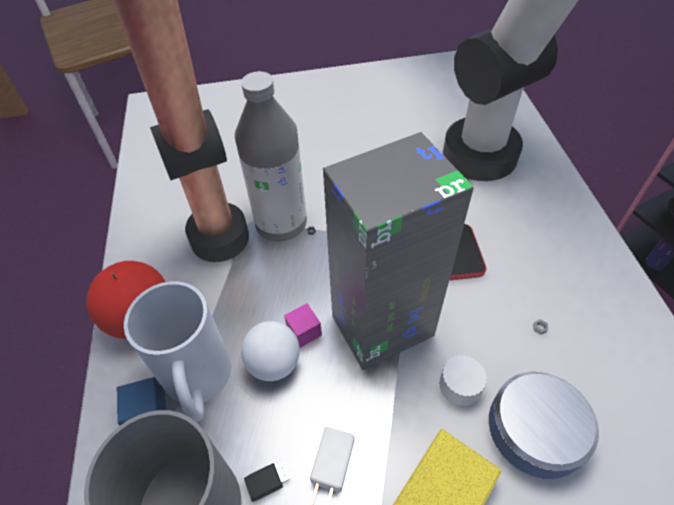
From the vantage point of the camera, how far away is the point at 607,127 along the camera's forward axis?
2040mm

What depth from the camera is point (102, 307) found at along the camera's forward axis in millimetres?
489

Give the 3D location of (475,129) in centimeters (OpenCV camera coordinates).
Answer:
(16.9, -15.1, 62.9)

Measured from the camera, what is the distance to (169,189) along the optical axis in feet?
2.21

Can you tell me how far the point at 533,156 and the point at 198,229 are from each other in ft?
1.47

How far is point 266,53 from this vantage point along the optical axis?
2.43 metres

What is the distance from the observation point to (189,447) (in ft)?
1.46

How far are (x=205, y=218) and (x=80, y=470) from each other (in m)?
0.27

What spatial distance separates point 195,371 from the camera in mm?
448

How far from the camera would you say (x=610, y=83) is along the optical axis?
220.7 centimetres

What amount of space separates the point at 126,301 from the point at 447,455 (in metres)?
0.33

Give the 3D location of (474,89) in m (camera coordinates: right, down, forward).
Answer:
(0.155, -0.184, 0.579)

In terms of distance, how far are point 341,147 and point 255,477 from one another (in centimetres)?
44.0

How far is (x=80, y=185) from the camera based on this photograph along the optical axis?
1930 mm

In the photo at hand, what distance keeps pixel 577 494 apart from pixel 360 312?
23.8cm

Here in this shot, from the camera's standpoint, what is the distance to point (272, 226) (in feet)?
1.94

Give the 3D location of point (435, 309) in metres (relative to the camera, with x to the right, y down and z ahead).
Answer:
(0.092, 0.053, 0.485)
